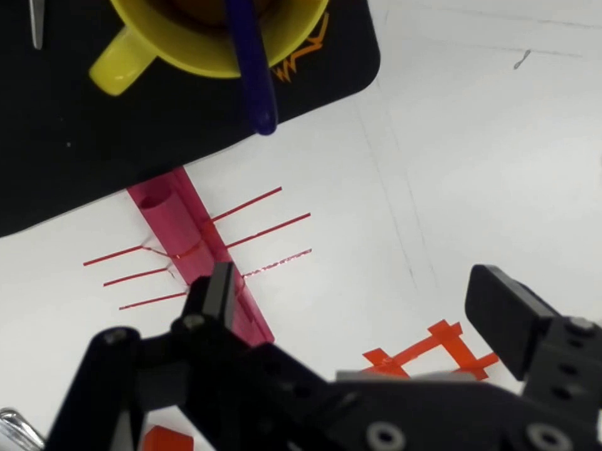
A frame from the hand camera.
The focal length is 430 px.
please estimate depth for the yellow-lined mug near (184, 57)
Use centimetres. Answer: 16.4
what is distance of the pen near (253, 81) to the camera
Use centimetres. Answer: 14.4
Not the pixel distance, the real one: how far is the pen near (253, 81) from the yellow-lined mug near (184, 57)? Use centimetres. Answer: 3.9
What distance is the pink tube near (174, 222) from the camera at? Use centimetres. Answer: 28.3
Could you work out the distance between the pink tube near (174, 222) and the surface at (420, 124)? Use centimetres. Answer: 17.7
Measured from the camera, is the surface at (426, 364) farther than the surface at (20, 99)? Answer: Yes
